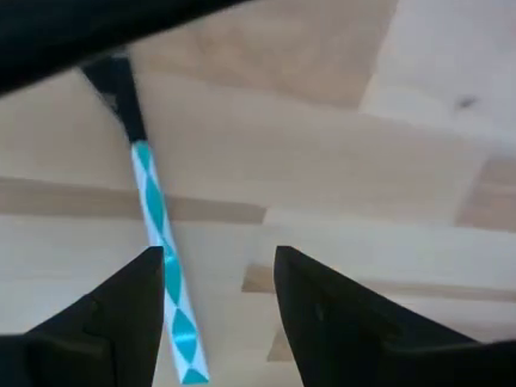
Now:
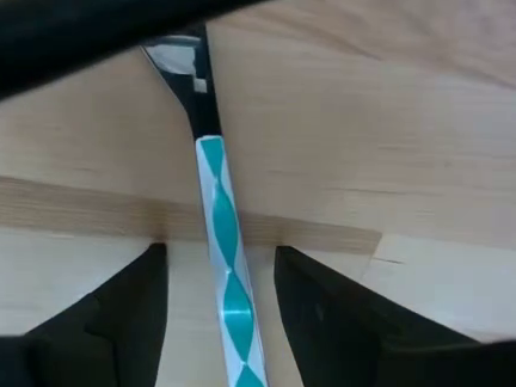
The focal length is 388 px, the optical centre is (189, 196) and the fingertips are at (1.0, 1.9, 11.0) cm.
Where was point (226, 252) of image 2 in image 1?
[157, 226]
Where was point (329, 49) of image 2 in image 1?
[213, 85]
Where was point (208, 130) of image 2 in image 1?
[139, 136]
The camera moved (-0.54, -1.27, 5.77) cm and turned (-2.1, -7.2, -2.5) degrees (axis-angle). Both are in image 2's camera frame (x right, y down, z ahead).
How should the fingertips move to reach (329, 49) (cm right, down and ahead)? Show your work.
In image 1: (213, 85)
Lens distortion: small
Corrected for the turn = (213, 85) rotated by (2.1, 7.2, 2.5) degrees = (268, 70)
Disparity in x = 268 - 329 = -61 px
Pixels from centre = 268 - 189 = 79 px
Depth = (focal length * move right - pixels from centre * move ahead) / disparity = (388 * (-0.54) - 79 * 5.77) / (-61) = (-209.52 - 455.83) / (-61) = -665.35 / (-61) = 10.9 cm
Right of the camera = (x - centre x) * depth / focal length = (329 - 189) * 10.9 / 388 = 3.9 cm
Down from the camera = (y - centre y) * depth / focal length = (49 - 196) * 10.9 / 388 = -4.1 cm
Offset = (right, down, depth) - fingertips = (3.9, -4.1, 10.9) - (1.0, 1.9, 11.0) = (2.9, -6.0, -0.1) cm
Between the fingers? no
